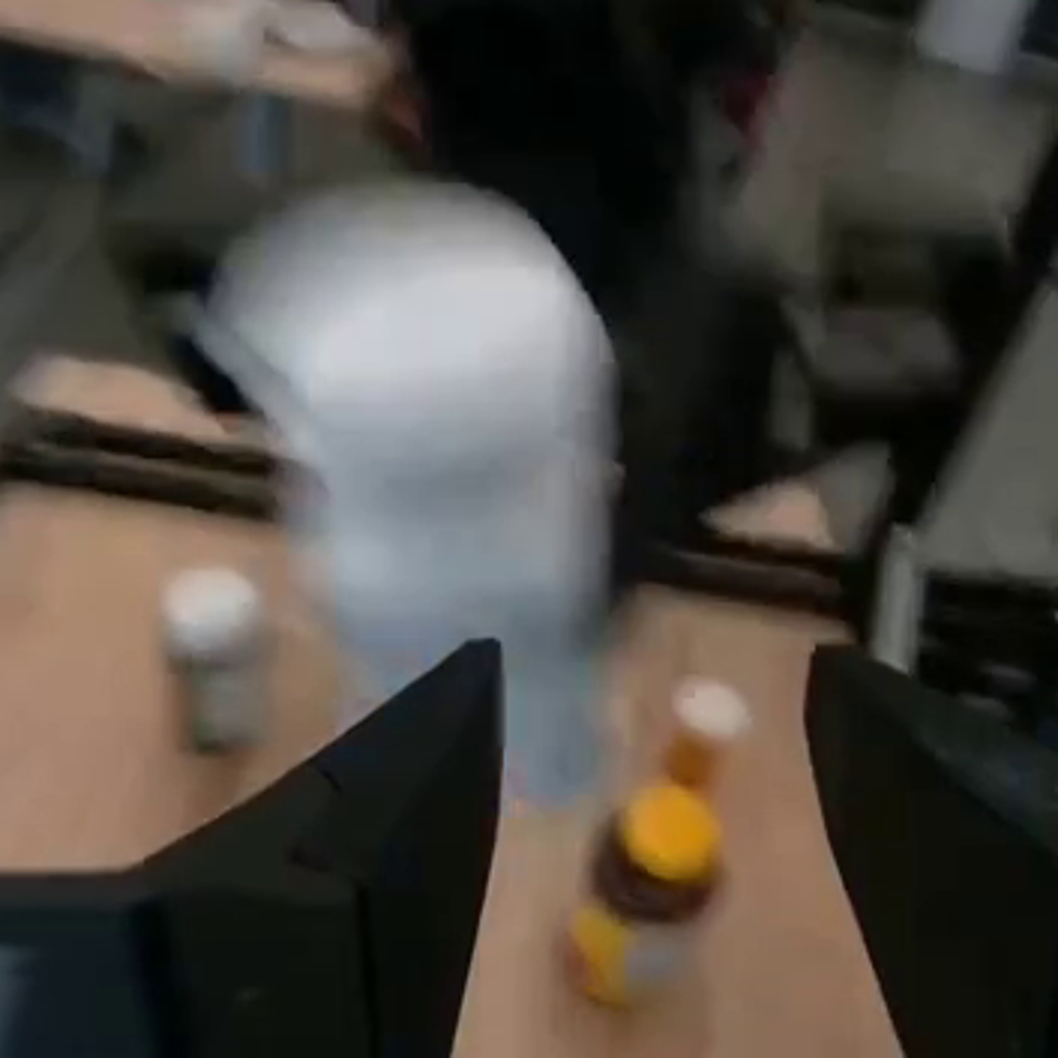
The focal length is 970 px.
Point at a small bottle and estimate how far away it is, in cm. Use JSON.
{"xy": [657, 858], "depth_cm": 48.3}
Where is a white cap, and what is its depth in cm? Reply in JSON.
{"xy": [211, 597], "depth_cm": 58.5}
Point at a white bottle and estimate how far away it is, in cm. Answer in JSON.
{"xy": [406, 337], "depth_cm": 10.3}
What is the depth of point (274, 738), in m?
0.652
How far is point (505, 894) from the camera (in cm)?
59.5
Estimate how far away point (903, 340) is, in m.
0.204
